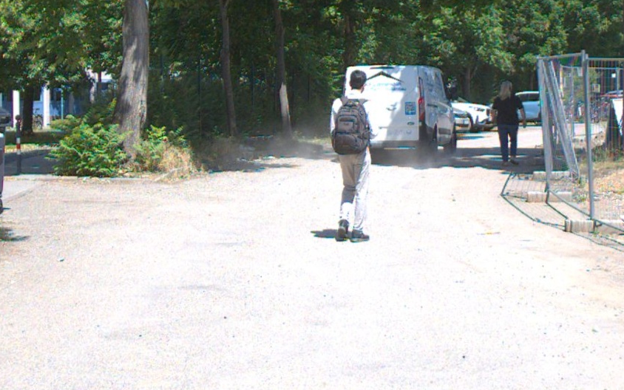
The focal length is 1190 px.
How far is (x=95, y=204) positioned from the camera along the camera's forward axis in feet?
55.3

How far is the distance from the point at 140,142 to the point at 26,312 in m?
12.7

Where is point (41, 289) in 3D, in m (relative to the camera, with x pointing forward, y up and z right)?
(9.62, -0.72, -2.18)

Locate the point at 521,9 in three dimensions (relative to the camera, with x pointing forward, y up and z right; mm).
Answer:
(57079, 8465, 10027)

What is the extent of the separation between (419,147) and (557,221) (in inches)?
395

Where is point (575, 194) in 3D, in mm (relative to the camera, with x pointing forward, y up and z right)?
(17551, 12, 3830)

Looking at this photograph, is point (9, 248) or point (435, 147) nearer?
point (9, 248)

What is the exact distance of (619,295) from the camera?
9.67m

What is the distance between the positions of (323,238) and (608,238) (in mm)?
3112

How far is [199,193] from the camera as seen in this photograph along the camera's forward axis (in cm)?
1862

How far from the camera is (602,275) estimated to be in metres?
10.7

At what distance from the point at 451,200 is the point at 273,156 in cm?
995

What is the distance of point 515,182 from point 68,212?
789 cm

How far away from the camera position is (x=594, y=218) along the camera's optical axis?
1389 centimetres

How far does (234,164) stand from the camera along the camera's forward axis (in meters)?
24.7

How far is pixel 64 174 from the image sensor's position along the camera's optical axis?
21010 millimetres

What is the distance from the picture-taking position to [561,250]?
1221cm

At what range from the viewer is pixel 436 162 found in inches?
972

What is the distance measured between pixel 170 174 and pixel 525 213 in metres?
7.34
